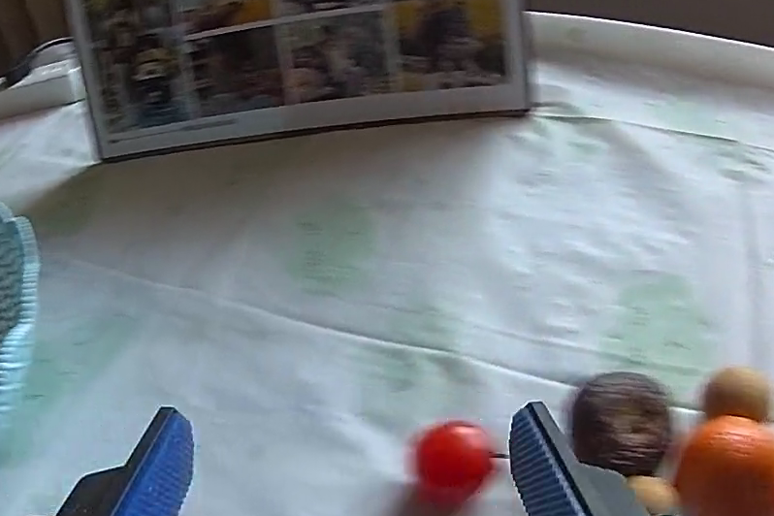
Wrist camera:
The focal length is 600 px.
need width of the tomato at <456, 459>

Around 1.0 inches, I'd say.

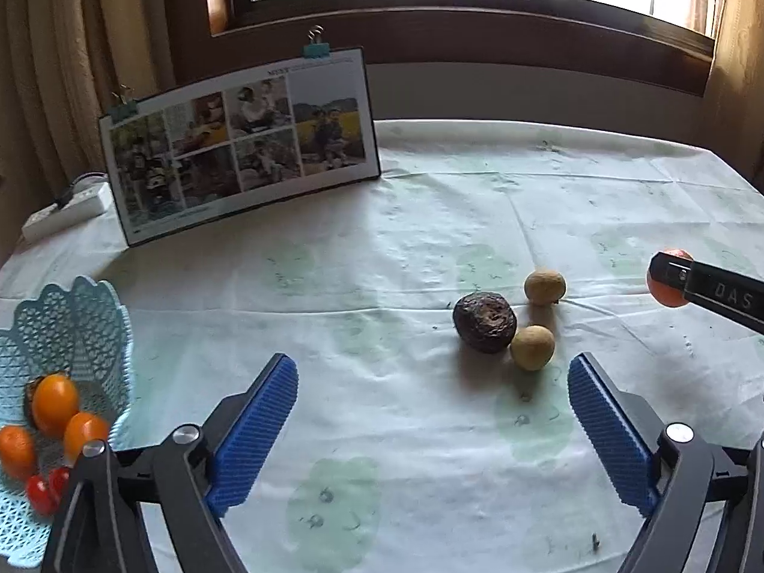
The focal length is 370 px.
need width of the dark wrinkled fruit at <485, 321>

Around 1.4 inches, I'd say.

